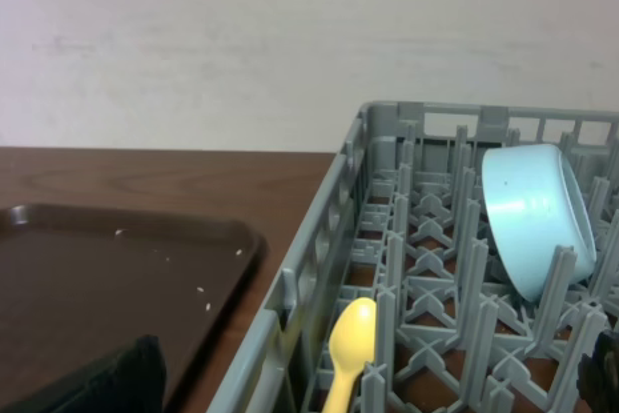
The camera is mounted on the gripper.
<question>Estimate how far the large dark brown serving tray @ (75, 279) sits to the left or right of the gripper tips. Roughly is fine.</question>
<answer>left 26 centimetres</answer>
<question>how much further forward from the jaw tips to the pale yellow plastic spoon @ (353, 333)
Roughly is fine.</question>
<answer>14 centimetres</answer>
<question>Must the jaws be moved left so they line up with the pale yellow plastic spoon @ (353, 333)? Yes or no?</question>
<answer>yes</answer>
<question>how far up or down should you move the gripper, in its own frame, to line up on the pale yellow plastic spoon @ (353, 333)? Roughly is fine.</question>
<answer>down 11 centimetres</answer>
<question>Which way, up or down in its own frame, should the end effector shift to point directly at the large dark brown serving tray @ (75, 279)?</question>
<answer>down</answer>
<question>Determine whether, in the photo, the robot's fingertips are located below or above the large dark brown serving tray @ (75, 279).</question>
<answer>below</answer>
